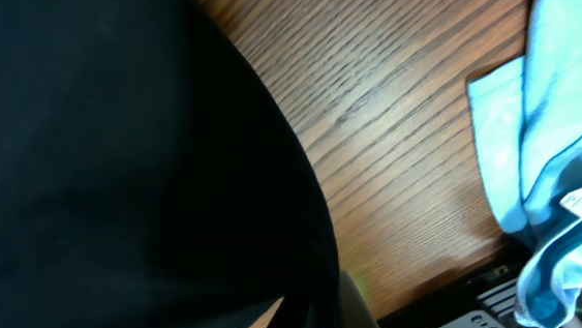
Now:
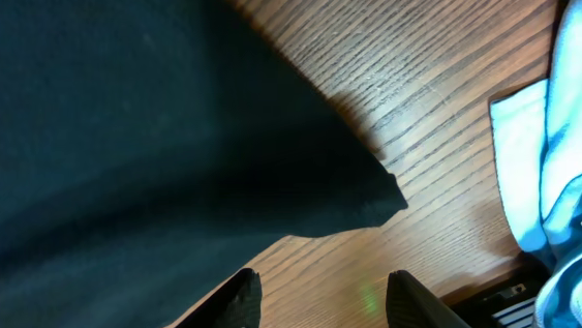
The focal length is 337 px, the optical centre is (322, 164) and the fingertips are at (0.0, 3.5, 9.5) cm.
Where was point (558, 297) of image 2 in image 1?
[539, 276]
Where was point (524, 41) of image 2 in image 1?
[499, 17]
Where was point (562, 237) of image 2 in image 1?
[542, 217]
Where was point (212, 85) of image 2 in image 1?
[179, 67]
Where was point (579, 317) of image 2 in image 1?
[559, 294]
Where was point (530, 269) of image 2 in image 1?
[512, 250]
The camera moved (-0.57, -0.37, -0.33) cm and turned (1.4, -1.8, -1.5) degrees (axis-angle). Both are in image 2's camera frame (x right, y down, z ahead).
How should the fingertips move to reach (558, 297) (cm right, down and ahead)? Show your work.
In image 1: (539, 276)
Lens distortion: small
Without the rotation = (539, 276) rotated by (-1.4, 1.8, 1.5) degrees = (553, 294)
Shift in x = 553 - 558 = -5 px, too small to triangulate
Estimated depth ≈ 22.3 cm
Right of the camera ≈ 15.9 cm
Down from the camera ≈ 8.9 cm
Offset = (right, down, depth) - fingertips = (15.9, 8.9, 22.3) - (0.0, 3.5, 9.5) = (15.9, 5.4, 12.8) cm
Would the fingertips close on that exact spot? no
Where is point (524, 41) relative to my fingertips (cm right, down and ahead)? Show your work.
In image 1: (499, 17)
Lens distortion: small
Without the rotation = (499, 17) rotated by (-1.4, 1.8, 1.5) degrees = (515, 29)
Shift in y = 29 - 41 = -12 px
Pixels from centre = 29 - 164 = -135 px
Depth = (focal length × move down - pixels from centre × move ahead) / shift = (337 × (-0.37) - (-135) × (-0.33)) / (-12) = (-124.69 - 44.55) / (-12) = -169.24 / (-12) = 14.1 cm
Right of the camera = (x - centre x) × depth / focal length = (524 - 322) × 14.1 / 337 = 8.5 cm
Down from the camera = (y - centre y) × depth / focal length = (41 - 164) × 14.1 / 337 = -5.1 cm
Offset = (right, down, depth) - fingertips = (8.5, -5.1, 14.1) - (0.0, 3.5, 9.5) = (8.5, -8.6, 4.6) cm
Would the fingertips close on that exact spot? no
